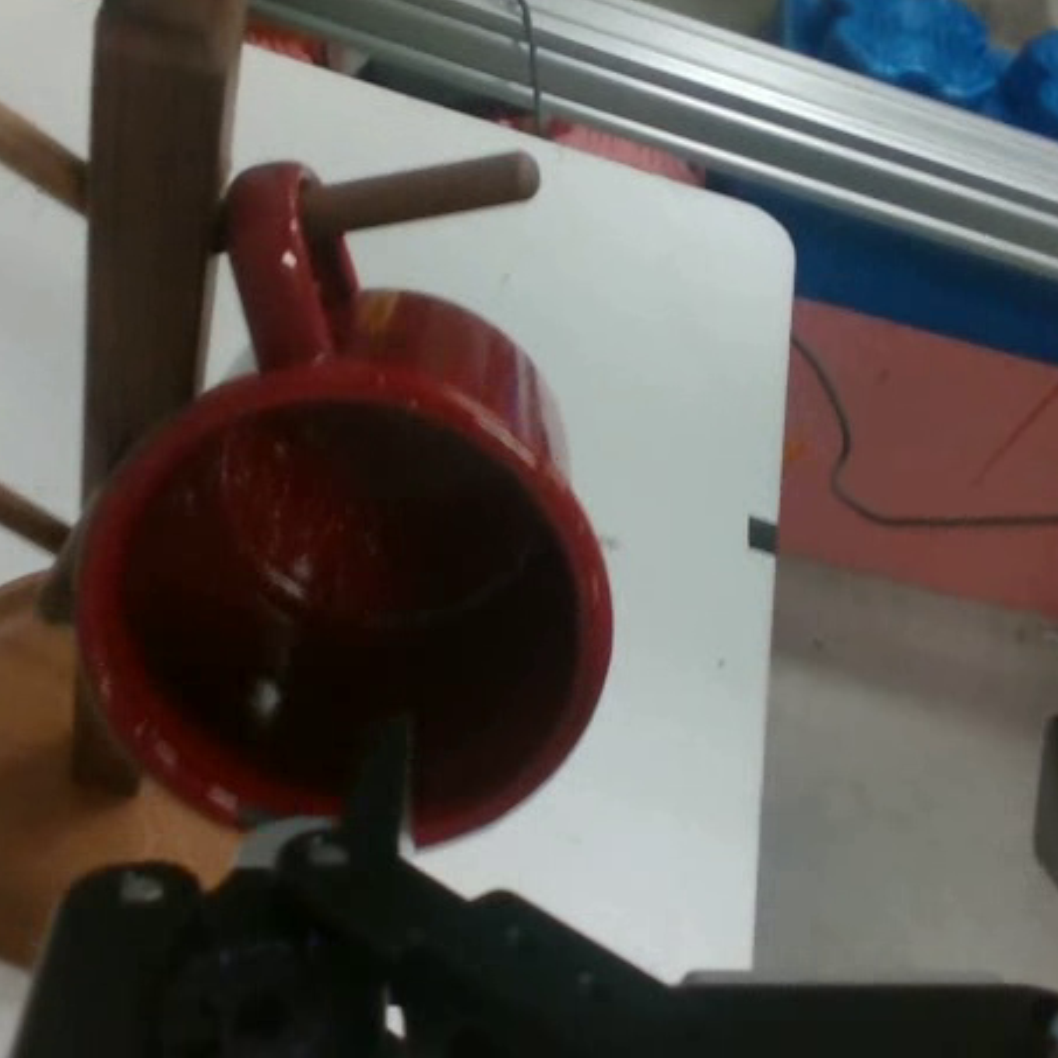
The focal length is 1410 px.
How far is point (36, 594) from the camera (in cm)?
49.1
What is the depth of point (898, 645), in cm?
127.0
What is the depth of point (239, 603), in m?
0.325
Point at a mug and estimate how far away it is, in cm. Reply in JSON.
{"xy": [349, 545], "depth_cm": 33.8}
